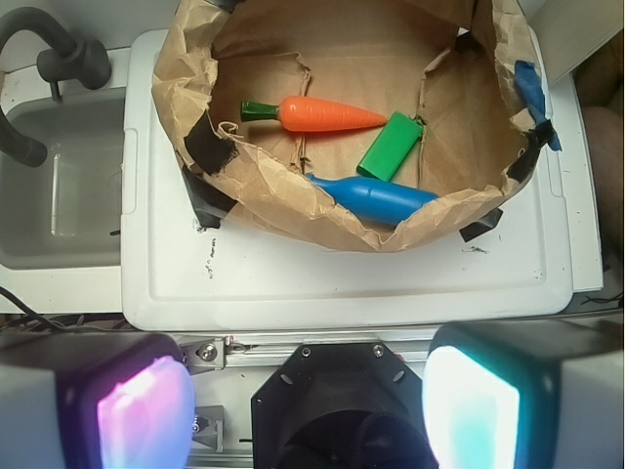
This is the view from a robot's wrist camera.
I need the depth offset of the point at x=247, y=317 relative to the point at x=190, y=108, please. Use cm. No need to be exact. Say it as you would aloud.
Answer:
Eleven centimetres
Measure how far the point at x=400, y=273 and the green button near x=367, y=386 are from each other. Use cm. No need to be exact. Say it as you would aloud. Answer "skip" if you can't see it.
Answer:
skip
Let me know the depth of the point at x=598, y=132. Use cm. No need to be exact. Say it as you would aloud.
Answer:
Thirty centimetres
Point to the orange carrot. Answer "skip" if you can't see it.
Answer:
x=327, y=114
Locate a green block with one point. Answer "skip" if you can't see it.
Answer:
x=390, y=146
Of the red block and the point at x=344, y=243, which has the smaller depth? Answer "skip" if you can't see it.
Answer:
skip
